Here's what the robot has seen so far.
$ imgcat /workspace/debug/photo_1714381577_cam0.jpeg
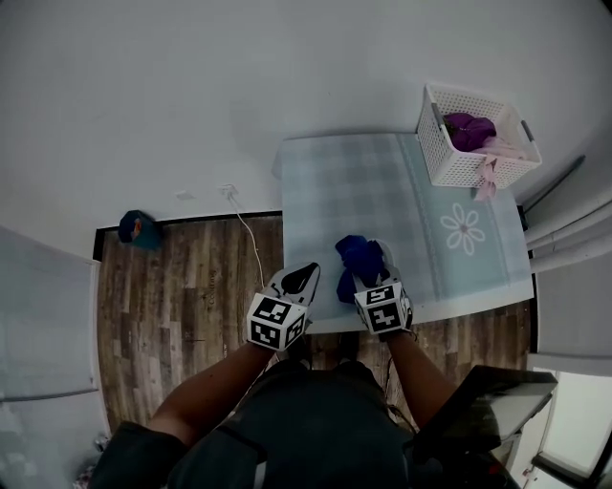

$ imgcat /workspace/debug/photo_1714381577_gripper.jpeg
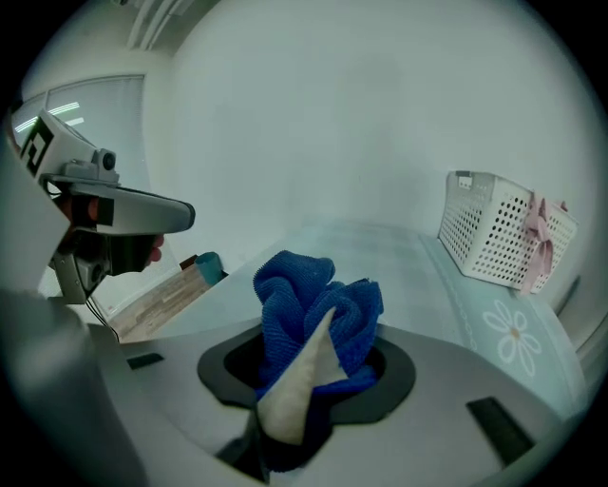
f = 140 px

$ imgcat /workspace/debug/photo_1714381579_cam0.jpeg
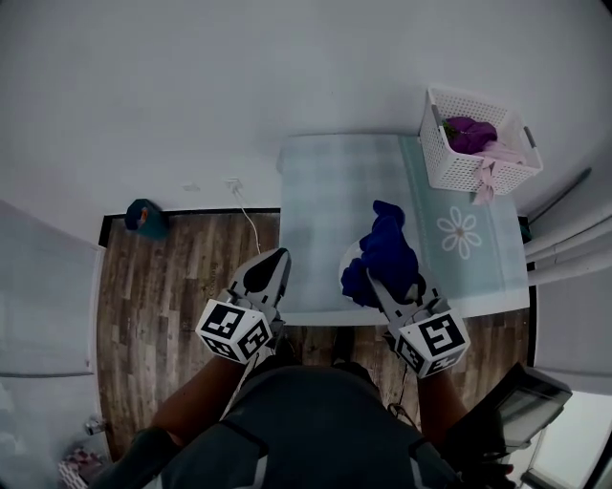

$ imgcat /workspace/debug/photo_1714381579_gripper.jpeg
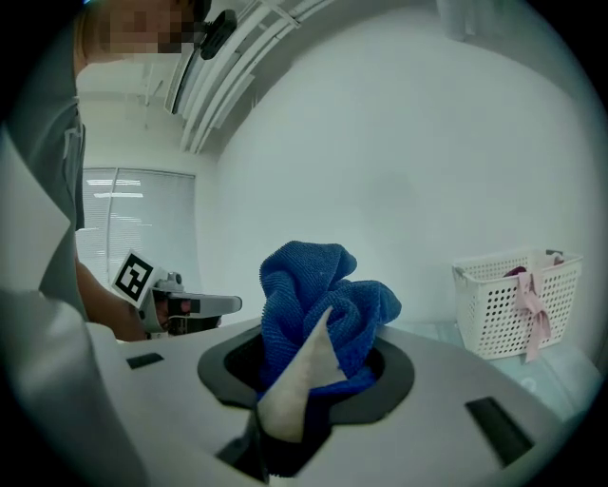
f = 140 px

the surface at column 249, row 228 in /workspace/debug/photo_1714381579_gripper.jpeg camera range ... 1126 millimetres
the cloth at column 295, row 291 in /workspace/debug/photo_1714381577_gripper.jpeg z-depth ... 96 millimetres
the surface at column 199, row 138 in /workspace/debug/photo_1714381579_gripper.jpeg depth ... 1348 millimetres
